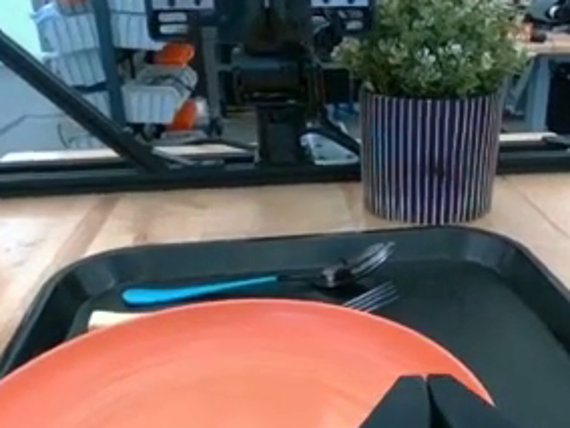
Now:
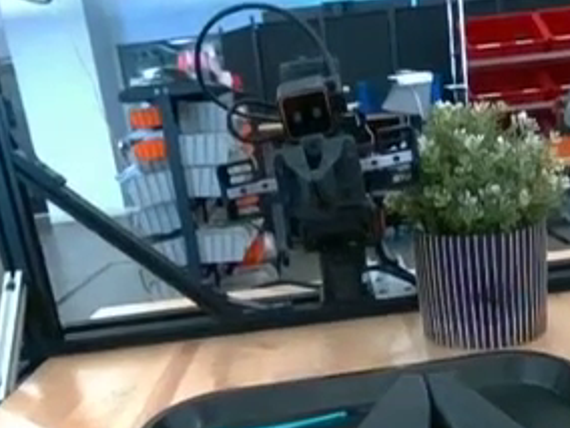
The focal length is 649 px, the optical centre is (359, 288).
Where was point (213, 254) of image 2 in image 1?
[140, 113]
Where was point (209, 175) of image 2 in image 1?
[139, 24]
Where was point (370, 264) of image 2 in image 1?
[310, 126]
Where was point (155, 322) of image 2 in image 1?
[69, 171]
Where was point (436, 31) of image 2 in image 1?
out of view
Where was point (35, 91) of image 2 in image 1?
out of view
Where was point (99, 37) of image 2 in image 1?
out of view
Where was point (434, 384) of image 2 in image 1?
on the gripper
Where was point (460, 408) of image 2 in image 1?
on the gripper
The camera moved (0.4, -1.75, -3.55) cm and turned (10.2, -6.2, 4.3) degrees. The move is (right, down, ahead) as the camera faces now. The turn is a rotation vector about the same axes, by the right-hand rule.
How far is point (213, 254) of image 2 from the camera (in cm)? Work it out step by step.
Match in image 1: (140, 113)
Lens distortion: small
Corrected for the turn = (140, 113) rotated by (-10.2, 6.2, -4.3) degrees = (213, 249)
Disparity in y = 249 - 254 = -5 px, too small to triangulate
Depth ≈ 288.5 cm
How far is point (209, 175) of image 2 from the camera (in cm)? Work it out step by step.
Match in image 1: (139, 24)
Lens distortion: small
Corrected for the turn = (139, 24) rotated by (-10.2, 6.2, -4.3) degrees = (211, 170)
Disparity in y = 170 - 175 = -5 px, too small to triangulate
Depth ≈ 271.1 cm
